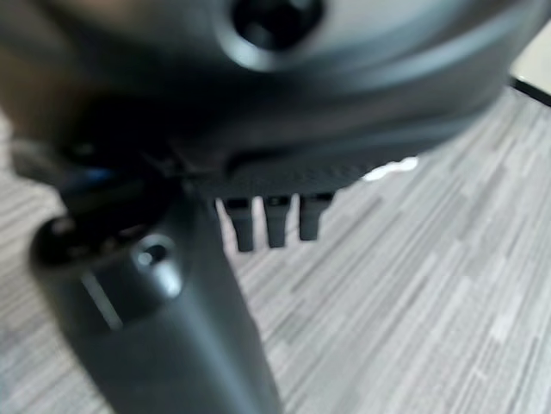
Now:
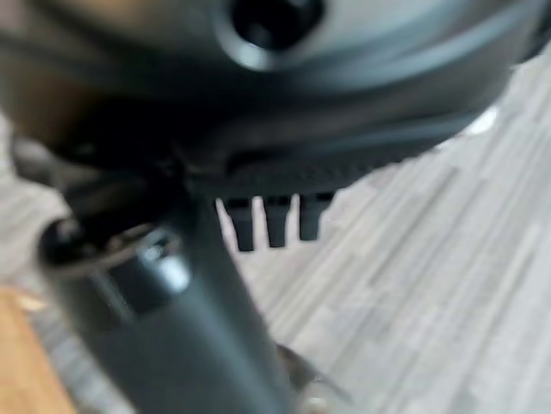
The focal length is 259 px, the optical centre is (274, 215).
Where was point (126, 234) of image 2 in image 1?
on the gripper
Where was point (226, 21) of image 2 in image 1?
on the gripper
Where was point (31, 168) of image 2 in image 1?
on the gripper
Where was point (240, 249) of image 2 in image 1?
on the gripper
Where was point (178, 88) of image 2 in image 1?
on the gripper
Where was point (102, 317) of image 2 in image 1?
on the gripper
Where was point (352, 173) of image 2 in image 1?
on the gripper
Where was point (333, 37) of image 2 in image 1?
on the gripper
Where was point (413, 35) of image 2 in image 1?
on the gripper
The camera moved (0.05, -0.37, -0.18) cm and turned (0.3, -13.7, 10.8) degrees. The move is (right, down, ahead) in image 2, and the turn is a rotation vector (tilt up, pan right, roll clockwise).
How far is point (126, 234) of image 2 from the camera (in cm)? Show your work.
In image 1: it moves with the camera, so can't triangulate
Depth ≈ 6.4 cm
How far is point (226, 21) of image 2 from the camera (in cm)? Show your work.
In image 1: it moves with the camera, so can't triangulate
Depth ≈ 4.2 cm
